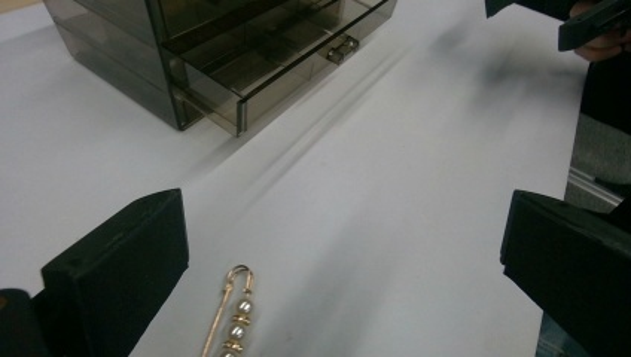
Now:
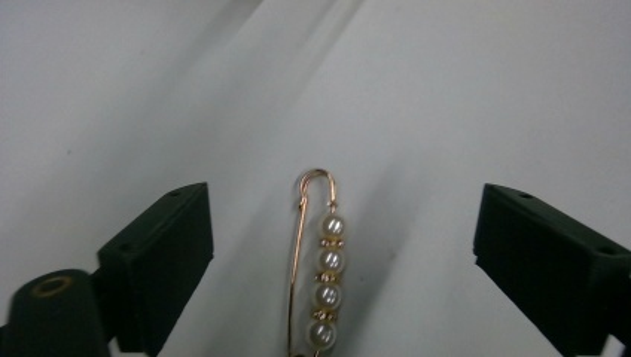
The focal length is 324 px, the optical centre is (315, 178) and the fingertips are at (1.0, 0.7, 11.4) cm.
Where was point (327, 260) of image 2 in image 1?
[233, 332]
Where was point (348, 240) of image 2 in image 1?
[257, 323]
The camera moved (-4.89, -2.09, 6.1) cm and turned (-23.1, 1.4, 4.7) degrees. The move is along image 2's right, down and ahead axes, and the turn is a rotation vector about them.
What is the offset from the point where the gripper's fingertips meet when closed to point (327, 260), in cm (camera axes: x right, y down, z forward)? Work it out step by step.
Same point in image 1: (233, 332)
Lens distortion: small
Without the rotation = (233, 332) rotated by (23.1, -1.4, -4.7) degrees = (240, 197)
Shift in x = 240 - 327 = -87 px
Pixels from centre = 240 - 315 = -75 px
Depth = (focal length * move right - pixels from centre * move ahead) / shift = (324 * (-4.89) - (-75) * 6.1) / (-87) = (-1584.36 - (-457.5)) / (-87) = -1126.86 / (-87) = 13.0 cm
Right of the camera = (x - centre x) * depth / focal length = (327 - 315) * 13.0 / 324 = 0.5 cm
Down from the camera = (y - centre y) * depth / focal length = (260 - 178) * 13.0 / 324 = 3.3 cm
From the fingertips = (right, down, depth) - fingertips = (0.5, 3.3, 13.0) - (1.0, 0.7, 11.4) = (-0.5, 2.6, 1.6) cm
Would closing now pinch that exact spot? no
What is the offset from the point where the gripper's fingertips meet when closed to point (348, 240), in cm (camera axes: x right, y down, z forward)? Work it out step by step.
Same point in image 1: (257, 323)
Lens distortion: small
Without the rotation = (257, 323) rotated by (23.1, -1.4, -4.7) degrees = (260, 188)
Shift in x = 260 - 348 = -88 px
Pixels from centre = 260 - 315 = -55 px
Depth = (focal length * move right - pixels from centre * move ahead) / shift = (324 * (-4.89) - (-55) * 6.1) / (-88) = (-1584.36 - (-335.5)) / (-88) = -1248.86 / (-88) = 14.2 cm
Right of the camera = (x - centre x) * depth / focal length = (348 - 315) * 14.2 / 324 = 1.4 cm
Down from the camera = (y - centre y) * depth / focal length = (240 - 178) * 14.2 / 324 = 2.7 cm
From the fingertips = (right, down, depth) - fingertips = (1.4, 2.7, 14.2) - (1.0, 0.7, 11.4) = (0.4, 2.0, 2.8) cm
Would closing now pinch that exact spot? no
